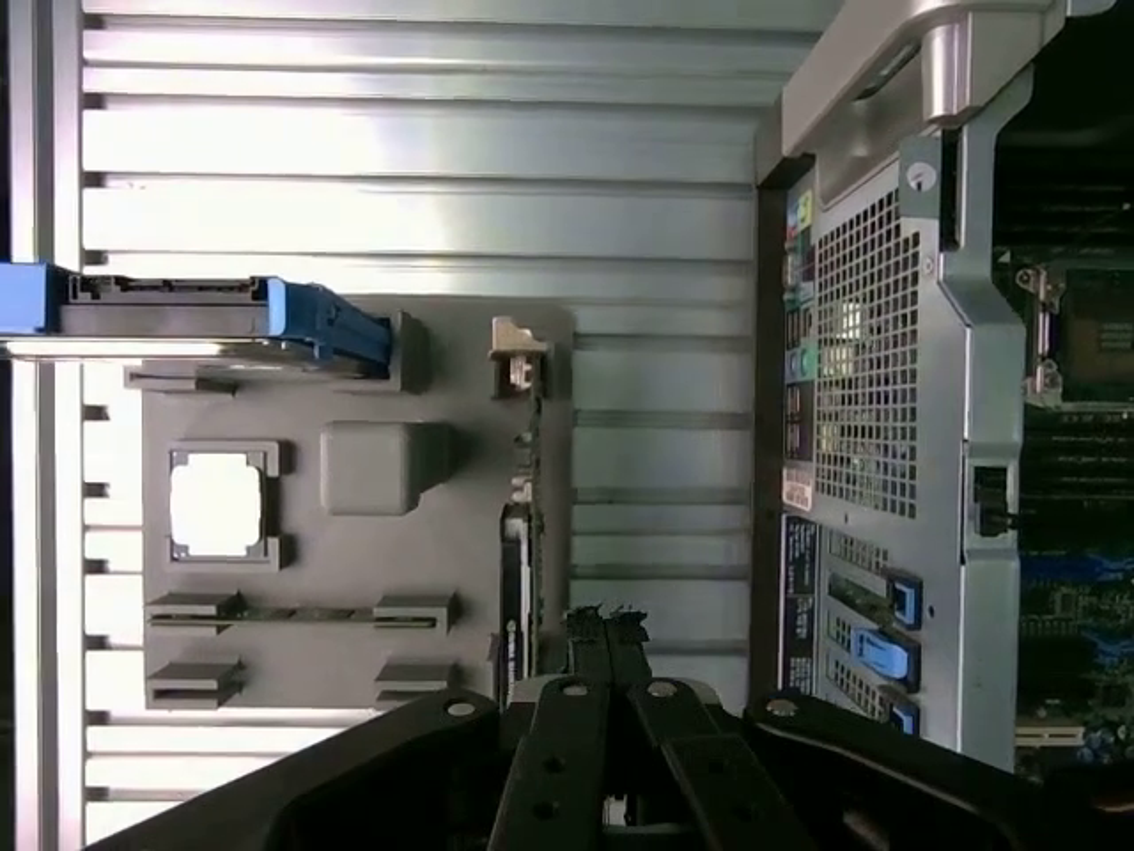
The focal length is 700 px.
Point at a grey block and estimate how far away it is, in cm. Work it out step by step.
Position in the image: (380, 465)
Edge pixels: (386, 422), (386, 515)
Span in the image = 515 - 422 = 93 px
Actual span: about 2.9 cm
Depth = focal length * actual span / span in the image = 700 * 2.9 / 93 = 21.8 cm
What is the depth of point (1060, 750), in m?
0.347
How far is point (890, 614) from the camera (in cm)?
24.4
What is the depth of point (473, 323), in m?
0.358
